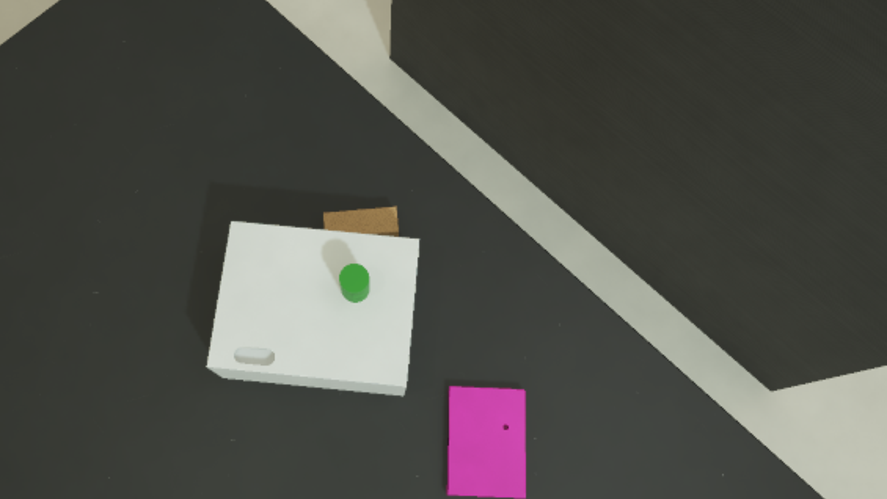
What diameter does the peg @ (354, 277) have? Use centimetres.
2.2 cm
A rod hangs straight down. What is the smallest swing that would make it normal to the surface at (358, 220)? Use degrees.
0 degrees
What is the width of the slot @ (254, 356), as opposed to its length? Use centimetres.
1.2 cm
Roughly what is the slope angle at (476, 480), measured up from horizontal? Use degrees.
0 degrees
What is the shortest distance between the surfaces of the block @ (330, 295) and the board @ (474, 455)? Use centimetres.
3.6 cm
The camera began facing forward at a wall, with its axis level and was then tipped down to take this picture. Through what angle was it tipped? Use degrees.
71 degrees
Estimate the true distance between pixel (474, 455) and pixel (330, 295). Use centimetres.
16.8 cm
